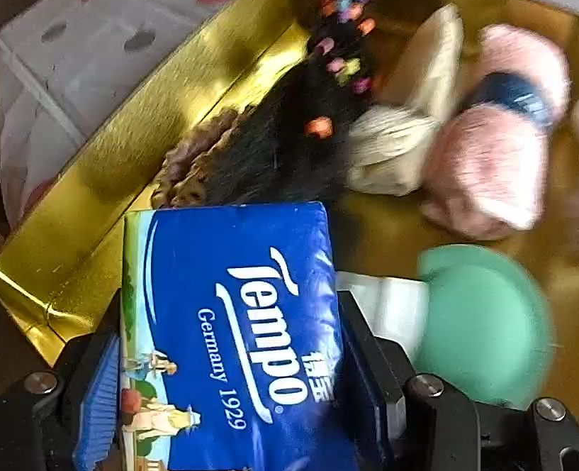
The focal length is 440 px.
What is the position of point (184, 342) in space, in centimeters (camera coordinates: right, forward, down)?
(-2.3, 9.4, 2.4)

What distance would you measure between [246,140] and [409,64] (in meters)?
0.101

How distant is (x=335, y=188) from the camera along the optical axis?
0.164 meters

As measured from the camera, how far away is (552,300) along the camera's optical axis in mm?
171

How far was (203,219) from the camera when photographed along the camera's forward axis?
0.347 feet

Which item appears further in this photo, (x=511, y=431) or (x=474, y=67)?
(x=474, y=67)

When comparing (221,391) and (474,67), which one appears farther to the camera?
(474,67)

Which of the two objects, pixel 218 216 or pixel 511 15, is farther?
pixel 511 15

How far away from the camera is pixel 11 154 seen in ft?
0.947

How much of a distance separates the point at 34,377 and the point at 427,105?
189 millimetres

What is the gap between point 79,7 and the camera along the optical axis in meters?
0.384

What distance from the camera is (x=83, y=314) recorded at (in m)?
0.203

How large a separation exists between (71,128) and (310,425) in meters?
0.273

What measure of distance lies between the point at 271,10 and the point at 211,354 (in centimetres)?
24.8

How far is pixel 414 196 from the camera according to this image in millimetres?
201

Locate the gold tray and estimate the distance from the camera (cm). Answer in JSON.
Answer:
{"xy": [122, 144], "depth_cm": 21.1}

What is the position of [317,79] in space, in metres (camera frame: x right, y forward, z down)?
(0.013, 0.176, -0.065)

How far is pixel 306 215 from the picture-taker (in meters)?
0.110
